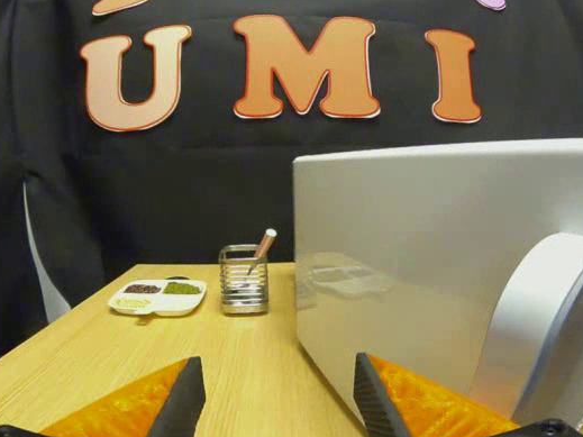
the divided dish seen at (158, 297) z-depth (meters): 0.604
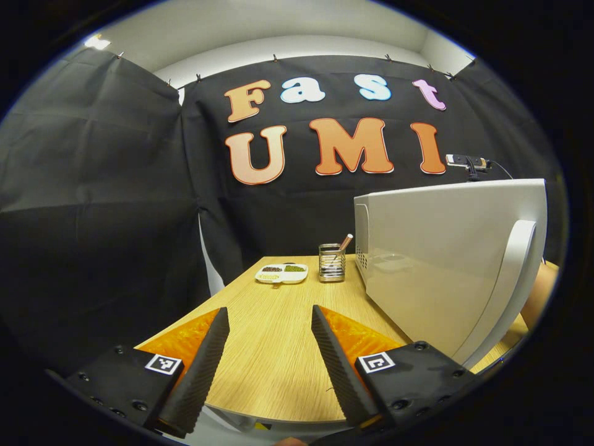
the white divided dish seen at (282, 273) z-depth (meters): 0.636
